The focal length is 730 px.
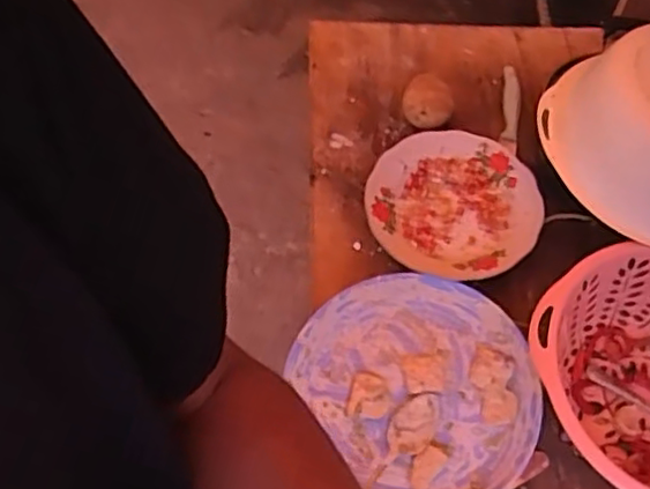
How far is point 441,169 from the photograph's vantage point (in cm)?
78.3

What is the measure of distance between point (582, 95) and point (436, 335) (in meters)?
0.274

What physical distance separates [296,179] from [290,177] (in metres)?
0.024

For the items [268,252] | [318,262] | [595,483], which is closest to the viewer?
[595,483]

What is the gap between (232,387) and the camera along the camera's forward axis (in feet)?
1.123

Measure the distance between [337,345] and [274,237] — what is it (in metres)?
0.967

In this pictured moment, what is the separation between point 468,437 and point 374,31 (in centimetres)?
51.4

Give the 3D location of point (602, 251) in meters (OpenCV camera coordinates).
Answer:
(0.256, 0.007, 0.643)

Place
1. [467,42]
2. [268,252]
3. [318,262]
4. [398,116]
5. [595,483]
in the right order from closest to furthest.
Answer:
[595,483], [318,262], [398,116], [467,42], [268,252]

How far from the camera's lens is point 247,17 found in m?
2.041

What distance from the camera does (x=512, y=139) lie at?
0.811 m

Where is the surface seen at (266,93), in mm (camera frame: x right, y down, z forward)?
(-140, -382, 1868)

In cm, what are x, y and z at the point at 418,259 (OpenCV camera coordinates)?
(9.5, 1.4, 72.4)

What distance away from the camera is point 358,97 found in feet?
2.793

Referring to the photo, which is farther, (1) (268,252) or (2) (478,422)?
(1) (268,252)

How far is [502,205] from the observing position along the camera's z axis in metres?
0.764

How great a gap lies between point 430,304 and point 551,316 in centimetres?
12.8

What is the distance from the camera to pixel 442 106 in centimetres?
79.3

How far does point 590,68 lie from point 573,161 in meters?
0.104

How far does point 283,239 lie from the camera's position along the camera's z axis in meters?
1.646

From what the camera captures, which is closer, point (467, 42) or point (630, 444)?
point (630, 444)

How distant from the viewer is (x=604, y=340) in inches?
27.09
